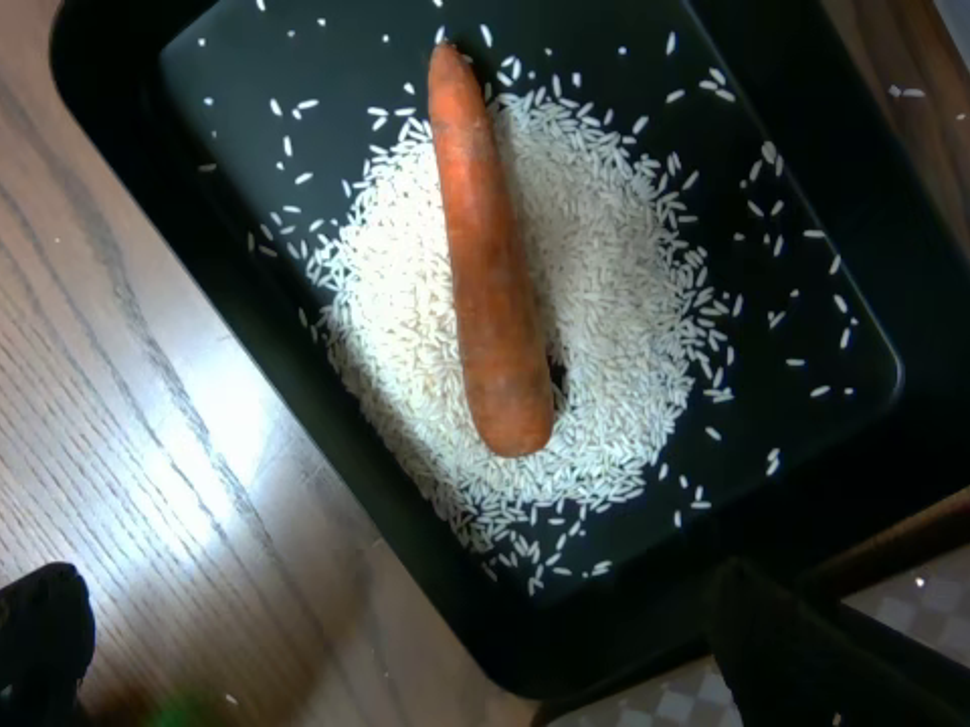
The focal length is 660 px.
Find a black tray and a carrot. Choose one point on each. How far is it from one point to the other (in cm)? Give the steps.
Black tray: pixel (910, 437), depth ~ 22.0 cm
Carrot: pixel (502, 344), depth ~ 21.0 cm
Gap in the image plane ~ 14.4 cm
Depth gap = 22.0 - 21.0 = 1.0 cm
Total distance = sqrt(gap in the image plane**2 + depth gap**2) = sqrt(14.4**2 + 1.0**2) = 14.4 cm
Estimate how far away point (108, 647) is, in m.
0.279
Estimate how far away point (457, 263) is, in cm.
21.3
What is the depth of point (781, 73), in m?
0.196
